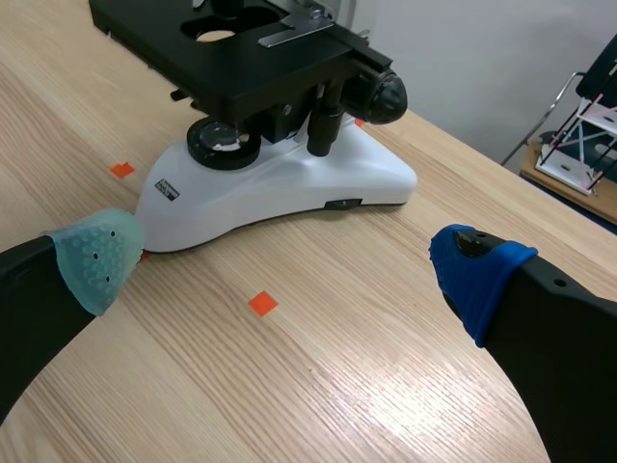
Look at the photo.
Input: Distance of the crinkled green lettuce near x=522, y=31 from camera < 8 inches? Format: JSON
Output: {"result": null}
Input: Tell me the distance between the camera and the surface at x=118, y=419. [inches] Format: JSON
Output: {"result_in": 10.3}
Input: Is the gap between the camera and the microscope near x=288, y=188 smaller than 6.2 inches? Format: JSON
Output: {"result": false}
